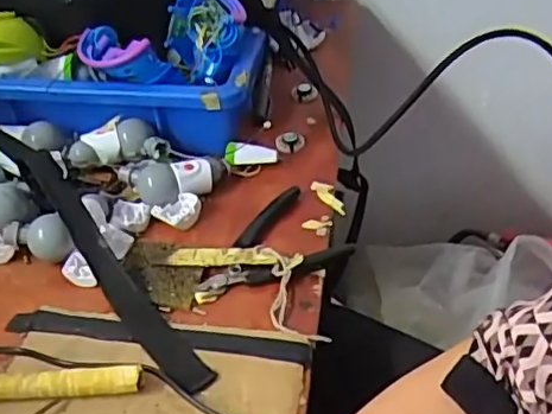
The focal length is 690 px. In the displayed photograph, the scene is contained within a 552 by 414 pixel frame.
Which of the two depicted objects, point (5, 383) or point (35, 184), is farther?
point (35, 184)

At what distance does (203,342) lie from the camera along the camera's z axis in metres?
0.453

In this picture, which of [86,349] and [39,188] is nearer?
[86,349]

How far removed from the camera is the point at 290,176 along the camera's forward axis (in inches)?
23.27

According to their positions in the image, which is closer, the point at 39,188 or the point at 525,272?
the point at 39,188

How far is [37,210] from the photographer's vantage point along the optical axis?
531mm

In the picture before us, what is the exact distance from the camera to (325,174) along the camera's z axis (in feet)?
2.054

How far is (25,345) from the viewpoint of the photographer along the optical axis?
45.4 cm

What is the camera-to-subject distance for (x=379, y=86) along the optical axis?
2.954 ft

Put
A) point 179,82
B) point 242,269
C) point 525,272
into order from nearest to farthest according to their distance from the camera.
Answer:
1. point 242,269
2. point 179,82
3. point 525,272

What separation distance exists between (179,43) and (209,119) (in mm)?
96

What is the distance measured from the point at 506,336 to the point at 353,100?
1.784 feet

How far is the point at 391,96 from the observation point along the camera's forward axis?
0.923 metres

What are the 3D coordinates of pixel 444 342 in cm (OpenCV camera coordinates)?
(16.3, 13.2, 65.8)

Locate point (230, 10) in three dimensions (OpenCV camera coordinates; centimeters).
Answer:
(-3.7, -16.0, 57.1)

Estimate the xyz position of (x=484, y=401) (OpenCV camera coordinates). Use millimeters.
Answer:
(106, 99, 344)

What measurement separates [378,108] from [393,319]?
29.7 cm

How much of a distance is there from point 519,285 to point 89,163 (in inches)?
20.32

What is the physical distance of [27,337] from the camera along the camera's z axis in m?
0.459

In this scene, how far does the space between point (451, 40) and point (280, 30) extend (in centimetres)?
44.3

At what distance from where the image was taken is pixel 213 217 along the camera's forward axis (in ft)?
1.804

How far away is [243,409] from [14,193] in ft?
0.810

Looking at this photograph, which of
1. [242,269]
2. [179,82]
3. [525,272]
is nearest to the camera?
[242,269]
